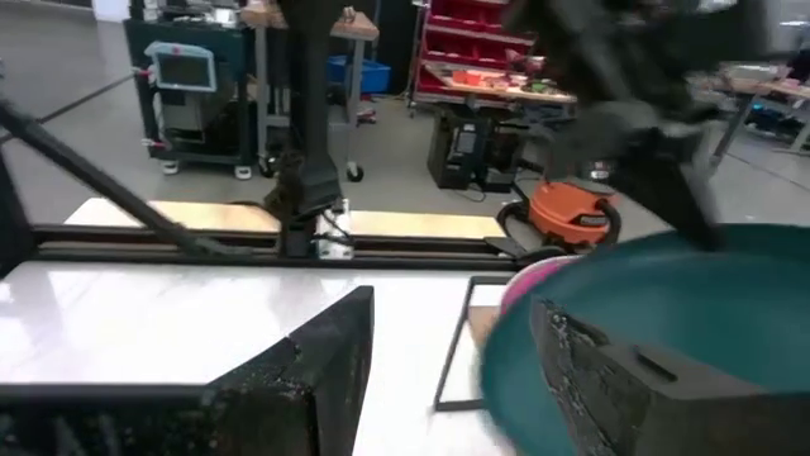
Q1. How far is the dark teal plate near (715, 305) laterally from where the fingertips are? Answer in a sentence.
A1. Lining my fingers up with the dark teal plate takes a sideways move of 0.181 metres to the right.

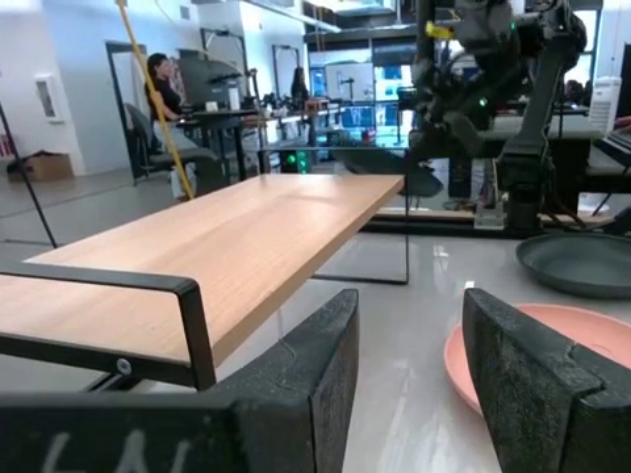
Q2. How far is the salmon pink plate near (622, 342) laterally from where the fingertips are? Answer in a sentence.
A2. Lining my fingers up with the salmon pink plate near (622, 342) takes a sideways move of 0.214 metres to the right.

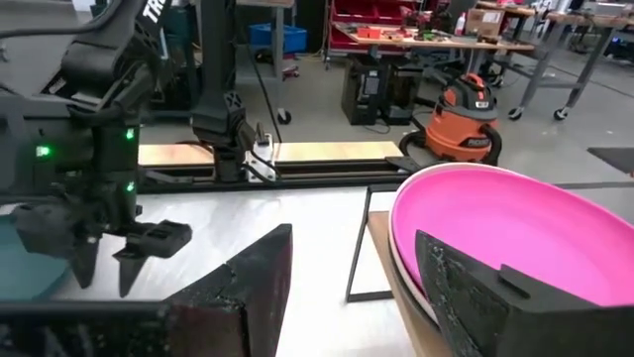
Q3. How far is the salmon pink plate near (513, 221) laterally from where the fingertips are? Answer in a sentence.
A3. Lining my fingers up with the salmon pink plate takes a sideways move of 0.166 metres to the right.

